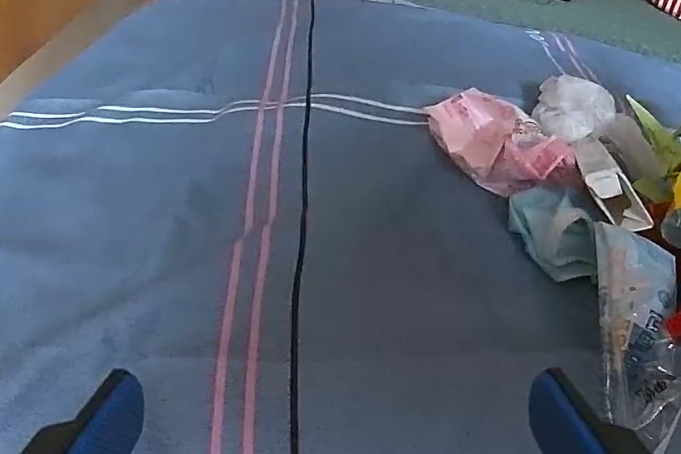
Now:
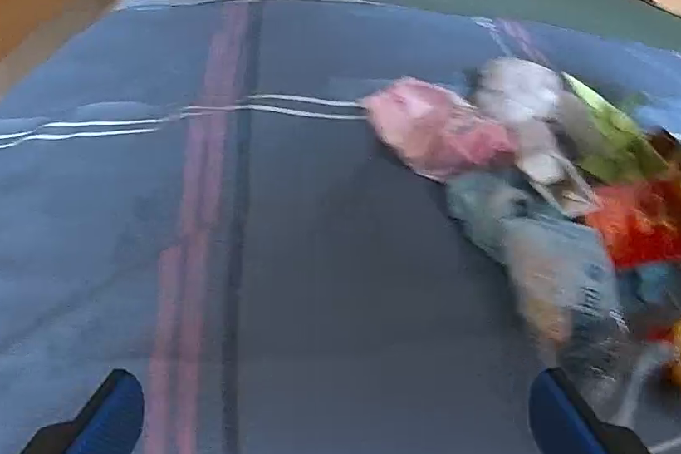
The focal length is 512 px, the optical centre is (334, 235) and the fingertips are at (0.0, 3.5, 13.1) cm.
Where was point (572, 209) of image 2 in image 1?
[630, 228]
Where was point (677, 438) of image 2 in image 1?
out of view
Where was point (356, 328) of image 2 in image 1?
[417, 336]
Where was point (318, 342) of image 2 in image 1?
[379, 347]
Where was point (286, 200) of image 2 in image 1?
[347, 203]
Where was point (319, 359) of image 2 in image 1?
[379, 364]
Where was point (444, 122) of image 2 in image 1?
[507, 136]
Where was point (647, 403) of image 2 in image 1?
out of view
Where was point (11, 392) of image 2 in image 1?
[58, 383]
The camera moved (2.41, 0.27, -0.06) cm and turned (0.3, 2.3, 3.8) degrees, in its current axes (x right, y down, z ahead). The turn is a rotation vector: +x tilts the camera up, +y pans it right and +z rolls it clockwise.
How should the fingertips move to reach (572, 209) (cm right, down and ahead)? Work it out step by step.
In image 1: (630, 228)
Lens distortion: too large to triangulate
Estimated depth ≈ 26.2 cm
Right of the camera ≈ 13.2 cm
Down from the camera ≈ -1.4 cm
From the fingertips = (right, down, depth) − fingertips = (13.2, -1.4, 26.2) − (0.0, 3.5, 13.1) = (13.2, -4.9, 13.1) cm
If I closed now, would that point be between the fingertips? no
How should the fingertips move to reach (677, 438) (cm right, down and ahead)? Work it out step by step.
In image 1: out of view, so can't triangulate
Estimated depth ≈ 21.8 cm
Right of the camera ≈ 18.8 cm
Down from the camera ≈ 11.2 cm
From the fingertips = (right, down, depth) − fingertips = (18.8, 11.2, 21.8) − (0.0, 3.5, 13.1) = (18.8, 7.7, 8.7) cm
If I closed now, would that point be between the fingertips? no
